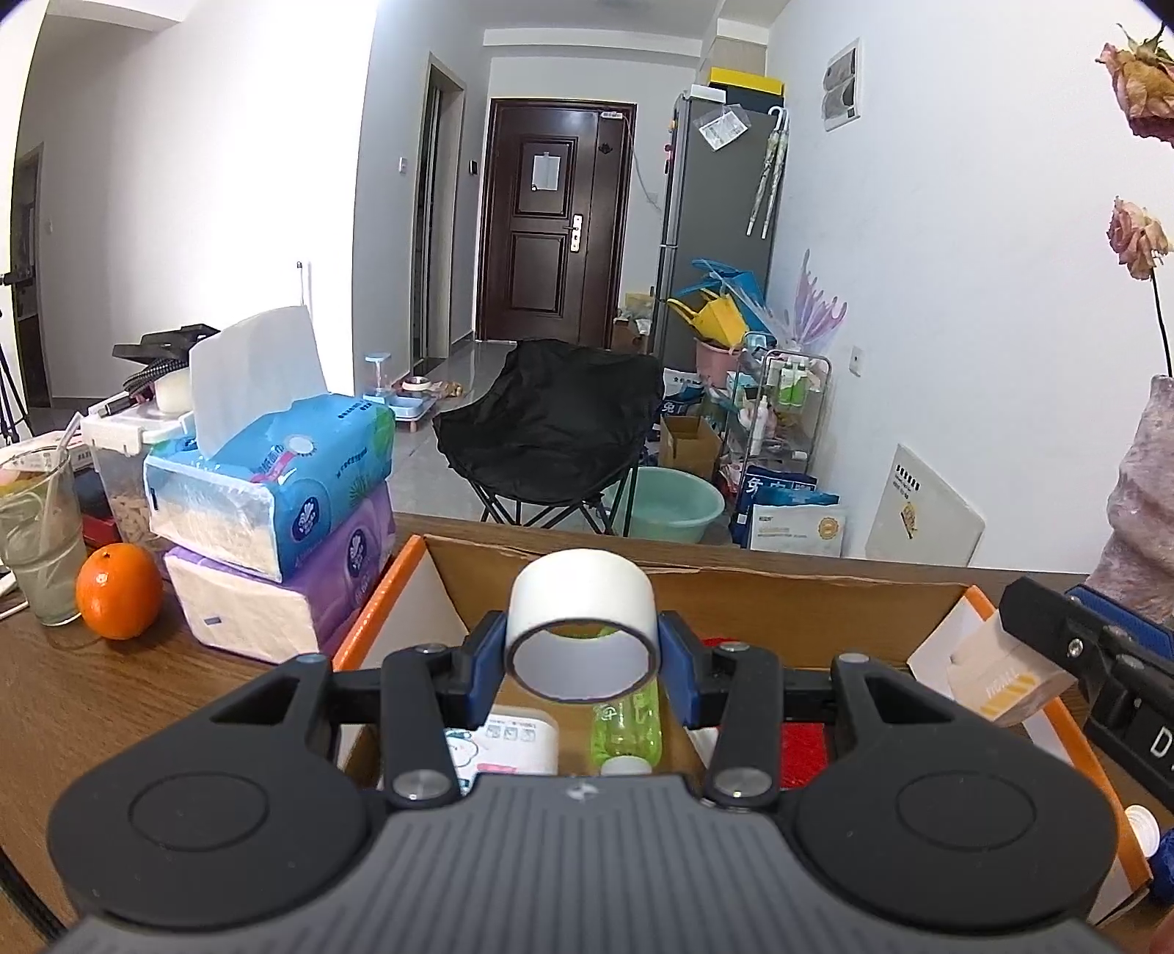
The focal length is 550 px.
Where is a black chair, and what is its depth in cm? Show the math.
Location: (547, 434)
Endpoints: (434, 417), (644, 449)
Size in the image = √((644 - 434)² + (449 - 417)²) = 212 px
Physical size ≈ 54.2 cm
Distance = focal length · physical size / size in the image = 550 · 54.2 / 212 = 140.6 cm
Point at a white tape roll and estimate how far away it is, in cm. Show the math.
Location: (580, 606)
Endpoints: (506, 626), (657, 626)
Size in the image = 657 - 506 = 151 px
Physical size ≈ 3.8 cm
Distance = focal length · physical size / size in the image = 550 · 3.8 / 151 = 13.8 cm
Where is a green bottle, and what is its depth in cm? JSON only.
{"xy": [628, 723], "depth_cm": 22.9}
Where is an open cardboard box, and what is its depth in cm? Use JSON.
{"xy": [734, 584], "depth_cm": 27.7}
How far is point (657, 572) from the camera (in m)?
0.278
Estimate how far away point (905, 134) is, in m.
1.120
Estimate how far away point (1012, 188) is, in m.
0.728
